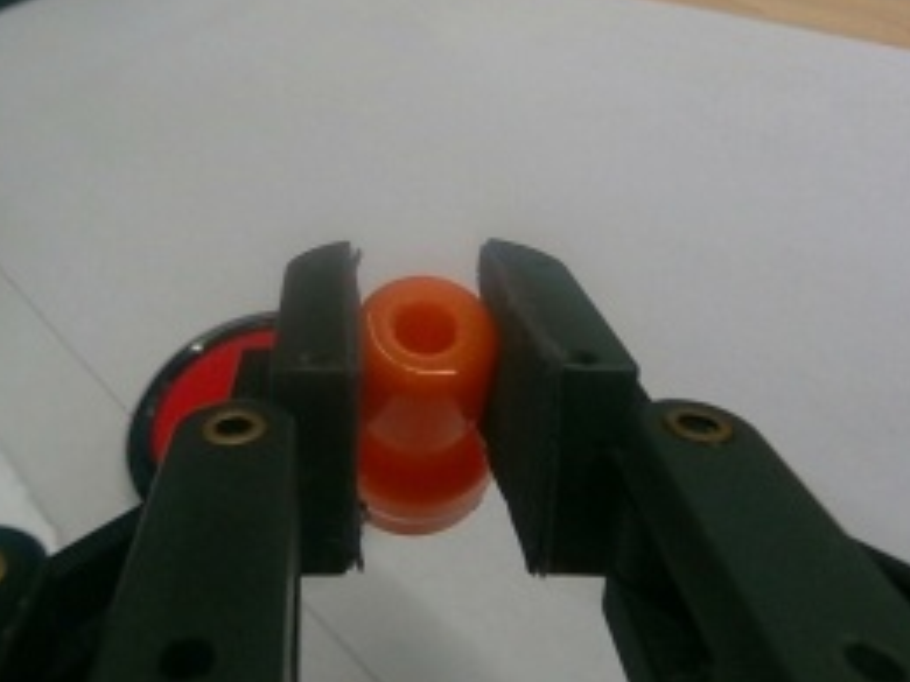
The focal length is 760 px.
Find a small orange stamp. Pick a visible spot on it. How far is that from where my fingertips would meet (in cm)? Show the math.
Where the fingertips would meet: pixel (412, 309), depth ≈ 11.2 cm
Small orange stamp: pixel (418, 393), depth ≈ 9.2 cm
Forward = object depth - fingertip depth = 9.2 - 11.2 = -2.0 cm
Right of the fingertips ≈ -0.1 cm
Down from the fingertips ≈ 0.9 cm
Distance = √(forward² + right² + down²) = √((-2.0)² + (-0.1)² + 0.9²) = 2.2 cm
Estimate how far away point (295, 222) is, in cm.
26.4
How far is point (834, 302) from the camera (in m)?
0.199
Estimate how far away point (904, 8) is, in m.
0.352
